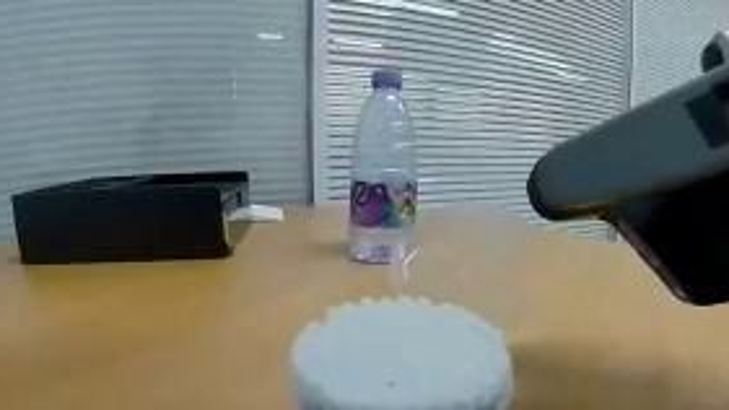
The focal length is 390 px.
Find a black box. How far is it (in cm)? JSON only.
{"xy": [118, 219], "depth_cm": 36.9}
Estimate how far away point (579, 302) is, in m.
0.31
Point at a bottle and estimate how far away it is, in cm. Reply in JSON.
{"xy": [382, 154], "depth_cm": 37.8}
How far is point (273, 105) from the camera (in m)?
0.77
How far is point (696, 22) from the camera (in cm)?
132.9
